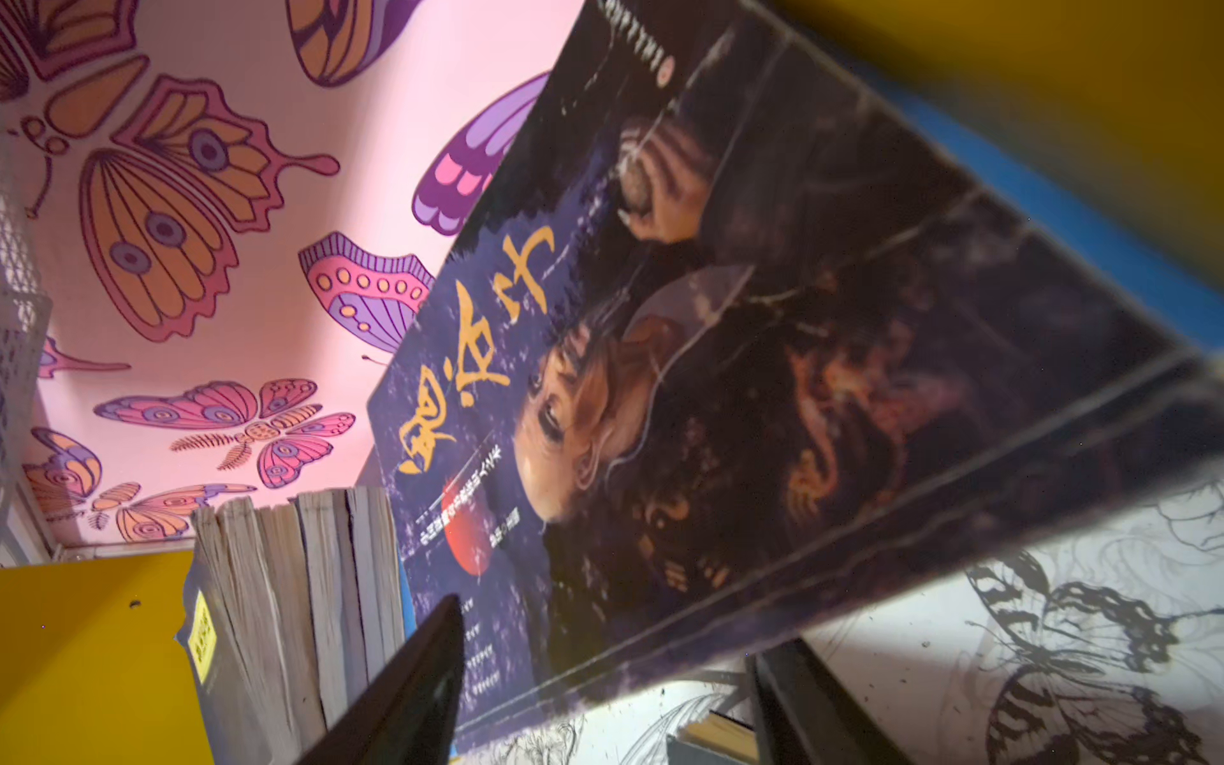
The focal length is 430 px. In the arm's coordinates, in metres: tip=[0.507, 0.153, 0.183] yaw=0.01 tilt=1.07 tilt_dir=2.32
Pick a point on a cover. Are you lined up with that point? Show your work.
Cover: pixel (754, 380)
Going straight down, the gripper lands at: (630, 610)
Error right in the image: about 0.038 m
Error up in the image: about 0.044 m
Image right, in the arm's axes = (cos(yaw), sin(yaw)) = (cos(0.01), sin(0.01)) = (1.000, 0.010)
Image up, in the arm's axes = (-sin(yaw), cos(yaw)) = (-0.010, 1.000)
Move = error right * image right + error up * image up = 0.038 * (1.000, 0.010) + 0.044 * (-0.010, 1.000) = (0.038, 0.044) m
New position = tip + move = (0.507, 0.153) + (0.038, 0.044) = (0.545, 0.197) m
Length of the move = sqrt(0.038^2 + 0.044^2) = 0.058 m
Lined up (within 0.02 m)? 0.058 >= 0.02, so no
